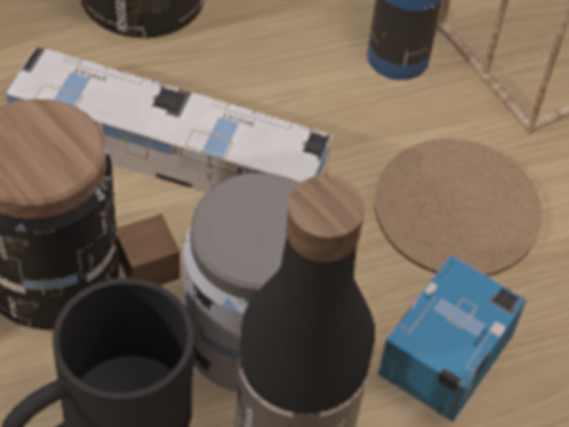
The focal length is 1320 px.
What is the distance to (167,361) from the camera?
72.1cm

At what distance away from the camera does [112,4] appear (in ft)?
2.77

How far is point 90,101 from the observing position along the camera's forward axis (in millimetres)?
788

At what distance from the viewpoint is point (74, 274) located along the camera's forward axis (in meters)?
0.70

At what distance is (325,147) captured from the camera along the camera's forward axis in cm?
77.9

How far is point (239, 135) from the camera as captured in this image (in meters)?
0.78

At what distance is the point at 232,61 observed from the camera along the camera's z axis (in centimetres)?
86.7

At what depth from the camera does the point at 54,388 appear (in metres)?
0.65

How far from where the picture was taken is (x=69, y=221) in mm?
663
